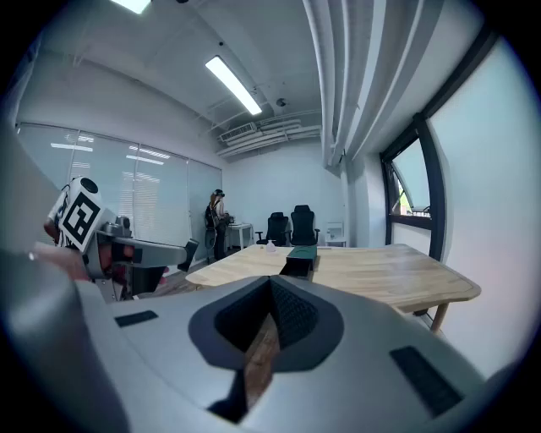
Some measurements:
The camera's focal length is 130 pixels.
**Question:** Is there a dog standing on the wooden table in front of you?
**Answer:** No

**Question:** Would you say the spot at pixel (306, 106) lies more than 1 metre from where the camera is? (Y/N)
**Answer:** Y

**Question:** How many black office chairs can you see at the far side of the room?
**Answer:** Two

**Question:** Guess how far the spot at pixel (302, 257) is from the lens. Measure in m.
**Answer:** Roughly 0.67 metres

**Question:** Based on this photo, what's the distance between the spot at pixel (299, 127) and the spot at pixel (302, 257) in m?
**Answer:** Roughly 2.84 metres

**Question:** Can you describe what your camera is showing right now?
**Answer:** Past your grey gripper with its dark jaws, you see a light wooden table in a white office with black chairs, a standing person, windows and another robotic device with a black-and-white marker on the left.

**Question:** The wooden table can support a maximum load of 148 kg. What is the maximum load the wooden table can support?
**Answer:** 148 kg

